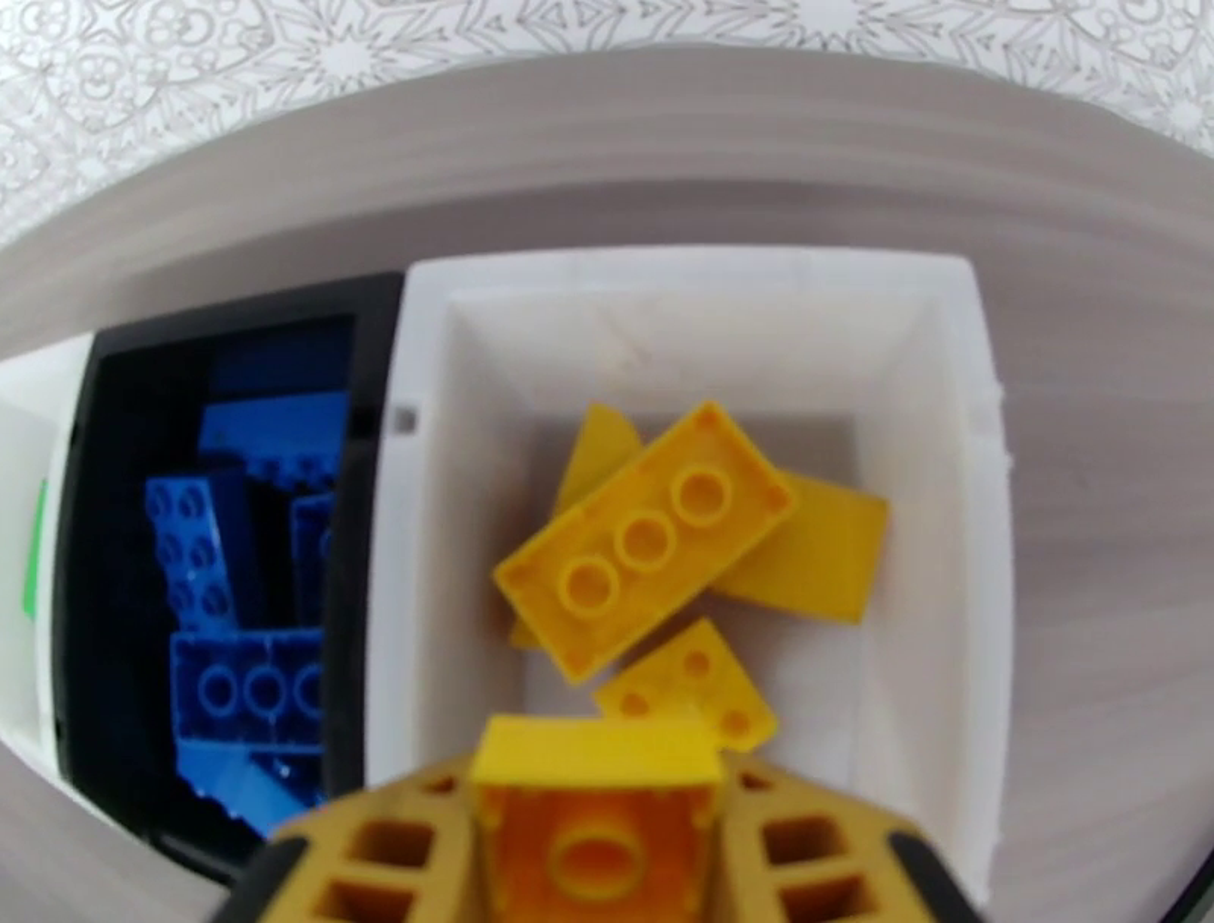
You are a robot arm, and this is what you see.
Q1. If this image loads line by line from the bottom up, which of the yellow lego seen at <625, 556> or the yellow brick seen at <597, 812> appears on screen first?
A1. The yellow brick.

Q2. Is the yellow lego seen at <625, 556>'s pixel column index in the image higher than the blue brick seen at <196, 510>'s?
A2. Yes.

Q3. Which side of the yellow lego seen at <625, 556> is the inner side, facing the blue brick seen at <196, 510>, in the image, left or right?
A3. Left.

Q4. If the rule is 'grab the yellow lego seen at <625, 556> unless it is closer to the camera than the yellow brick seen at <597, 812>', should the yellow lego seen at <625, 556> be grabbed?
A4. Yes.

